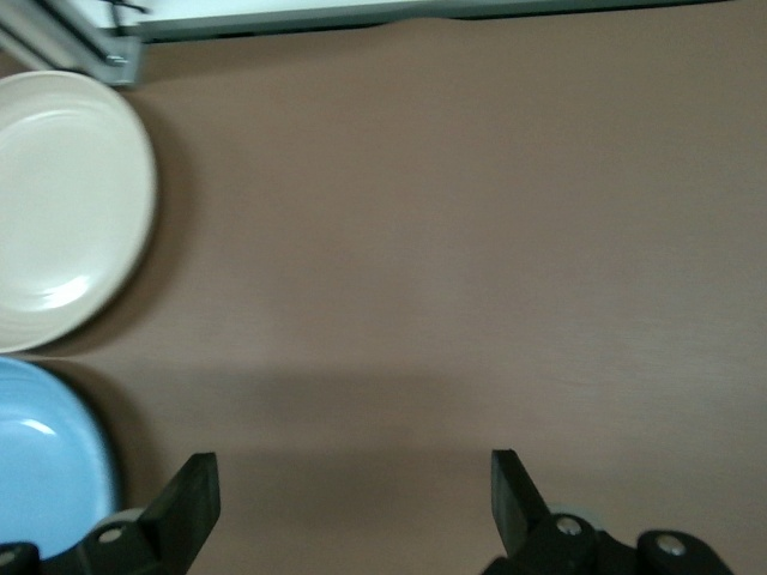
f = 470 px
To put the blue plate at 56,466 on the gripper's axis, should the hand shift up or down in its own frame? Down.
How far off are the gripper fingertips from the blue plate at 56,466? 9.6 in.
